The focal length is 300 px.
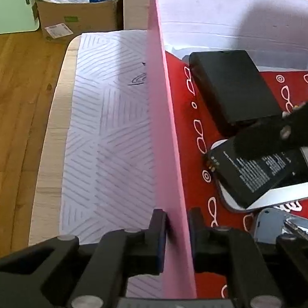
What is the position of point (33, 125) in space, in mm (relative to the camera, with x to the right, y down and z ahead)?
(-432, -96, 1053)

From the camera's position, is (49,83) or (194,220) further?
(49,83)

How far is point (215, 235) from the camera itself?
0.098m

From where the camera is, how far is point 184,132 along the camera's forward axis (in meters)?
0.234

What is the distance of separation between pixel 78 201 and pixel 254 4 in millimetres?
223

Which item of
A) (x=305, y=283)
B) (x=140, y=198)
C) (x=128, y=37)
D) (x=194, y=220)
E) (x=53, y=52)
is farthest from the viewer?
(x=53, y=52)

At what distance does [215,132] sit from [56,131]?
0.448ft

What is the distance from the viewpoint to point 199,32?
0.266m

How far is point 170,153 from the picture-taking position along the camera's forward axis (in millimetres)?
136

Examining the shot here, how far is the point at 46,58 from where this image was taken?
120.6 centimetres

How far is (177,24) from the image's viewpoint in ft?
0.849

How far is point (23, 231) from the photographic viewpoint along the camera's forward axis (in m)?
0.881

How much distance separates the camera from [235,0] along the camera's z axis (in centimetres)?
23.8

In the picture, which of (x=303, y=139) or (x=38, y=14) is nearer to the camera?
(x=303, y=139)

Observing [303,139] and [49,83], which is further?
[49,83]

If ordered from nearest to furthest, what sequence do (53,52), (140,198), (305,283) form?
1. (305,283)
2. (140,198)
3. (53,52)

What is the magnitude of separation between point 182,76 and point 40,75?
3.442 feet

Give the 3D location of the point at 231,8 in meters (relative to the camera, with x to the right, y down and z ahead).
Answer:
(0.066, -0.128, 0.245)

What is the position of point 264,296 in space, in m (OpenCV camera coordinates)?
(0.024, 0.032, 0.061)

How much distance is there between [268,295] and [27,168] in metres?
1.022

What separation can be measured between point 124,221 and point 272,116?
5.74 inches

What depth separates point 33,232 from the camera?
22.6 centimetres

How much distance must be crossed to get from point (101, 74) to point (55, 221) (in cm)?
14.3
